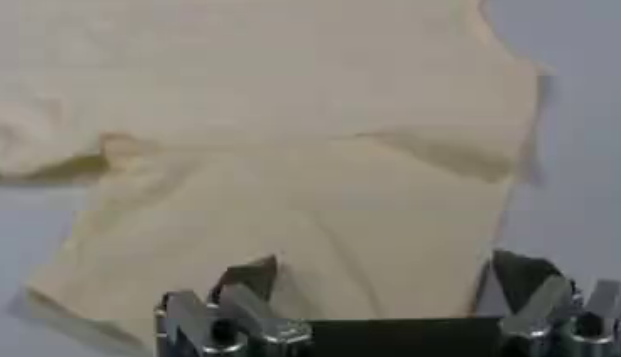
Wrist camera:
Does the camera see the sleeve at [318, 221] at a greater distance than the spot at [222, 120]?

Nope.

Depth estimate for the spot at [172, 108], please. (Unit: mm)

Approximately 358 mm.

Quick one: how much further out is the spot at [191, 7] than the spot at [71, 145]? (Unit: mm)

Approximately 177 mm.

